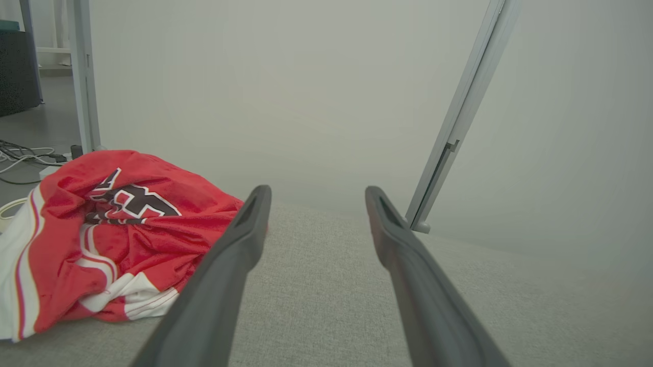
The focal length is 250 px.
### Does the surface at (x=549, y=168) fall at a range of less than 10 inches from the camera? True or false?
false

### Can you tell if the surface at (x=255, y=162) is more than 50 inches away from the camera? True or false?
false

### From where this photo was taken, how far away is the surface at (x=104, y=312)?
Approximately 7.9 inches.

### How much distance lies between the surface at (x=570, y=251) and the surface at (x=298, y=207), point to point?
The distance is about 34.8 inches.

